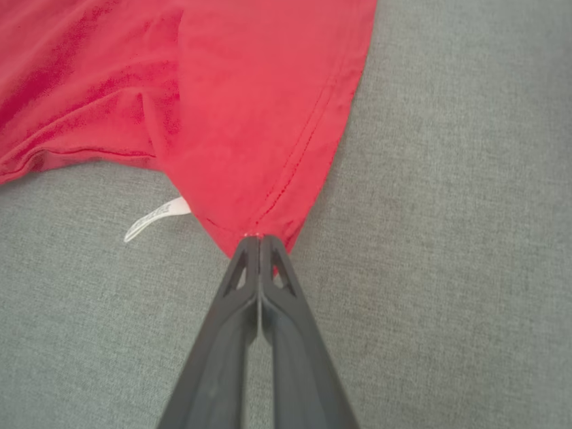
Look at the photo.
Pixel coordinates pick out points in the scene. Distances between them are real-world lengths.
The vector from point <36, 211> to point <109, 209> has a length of 4.9 cm.
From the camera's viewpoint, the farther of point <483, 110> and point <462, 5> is point <462, 5>.
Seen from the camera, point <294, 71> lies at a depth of 20.4 cm.
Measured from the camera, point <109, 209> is 18.7 cm away.
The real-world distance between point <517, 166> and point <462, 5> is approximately 12.8 cm.
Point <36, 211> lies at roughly 19.1 cm from the camera.
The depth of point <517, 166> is 18.0 cm.
